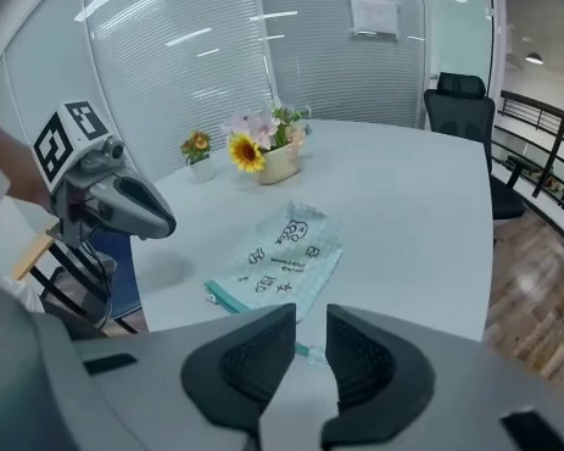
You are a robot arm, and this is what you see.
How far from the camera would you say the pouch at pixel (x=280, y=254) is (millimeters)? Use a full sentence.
The distance from the camera to the pouch at pixel (x=280, y=254) is 246 mm.
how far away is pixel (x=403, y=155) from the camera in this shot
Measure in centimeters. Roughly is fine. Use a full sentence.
The range from the camera to pixel (x=403, y=155) is 44 cm.
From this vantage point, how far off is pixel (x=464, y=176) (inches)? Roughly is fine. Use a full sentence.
In this image, the depth of pixel (x=464, y=176) is roughly 12 in.
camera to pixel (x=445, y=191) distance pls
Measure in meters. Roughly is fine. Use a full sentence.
The depth of pixel (x=445, y=191) is 0.29 m.
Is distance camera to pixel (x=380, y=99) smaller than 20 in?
No.
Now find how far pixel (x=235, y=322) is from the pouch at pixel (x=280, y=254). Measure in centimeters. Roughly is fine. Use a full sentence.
The estimated distance from pixel (x=235, y=322) to the pouch at pixel (x=280, y=254) is 16 cm.
